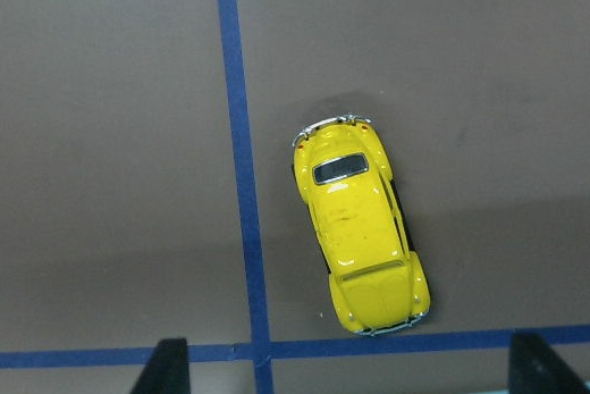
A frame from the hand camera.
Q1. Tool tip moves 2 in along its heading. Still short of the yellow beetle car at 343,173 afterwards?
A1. Yes.

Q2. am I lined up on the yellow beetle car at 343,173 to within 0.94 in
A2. No.

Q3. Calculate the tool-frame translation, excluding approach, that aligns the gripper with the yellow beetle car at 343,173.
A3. Right by 0.2 in; up by 1.7 in.

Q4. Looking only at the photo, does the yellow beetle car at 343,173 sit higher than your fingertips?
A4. Yes.

